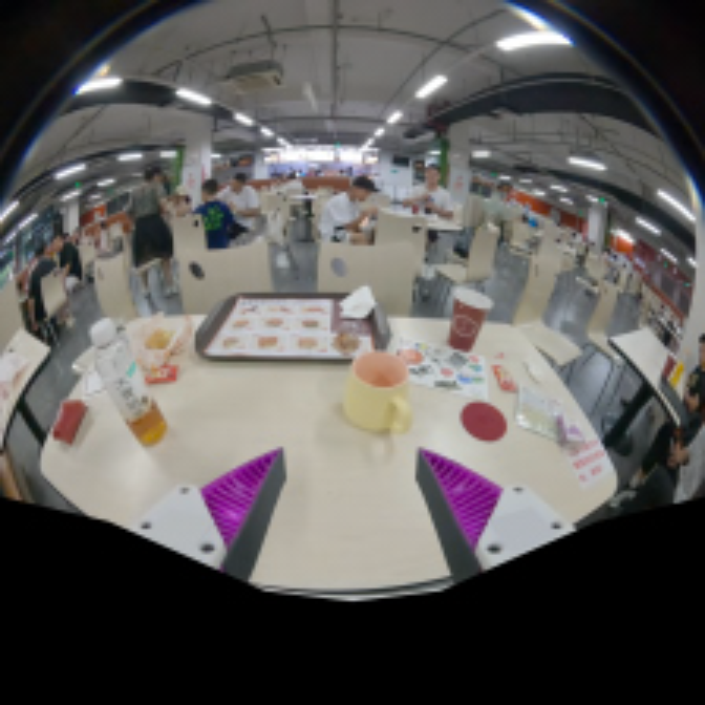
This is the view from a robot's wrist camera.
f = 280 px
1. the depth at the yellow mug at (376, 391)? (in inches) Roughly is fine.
14 inches.
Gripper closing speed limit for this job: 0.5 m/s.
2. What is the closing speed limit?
0.5 m/s
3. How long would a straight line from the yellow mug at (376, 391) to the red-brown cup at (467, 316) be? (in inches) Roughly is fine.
12 inches.
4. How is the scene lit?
It is brightly lit by rows of white ceiling lights.
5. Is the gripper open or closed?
The gripper is open.
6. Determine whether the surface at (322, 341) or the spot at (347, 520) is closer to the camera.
The spot at (347, 520).
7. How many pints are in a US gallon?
8 pints
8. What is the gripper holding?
The gripper isn't holding anything.
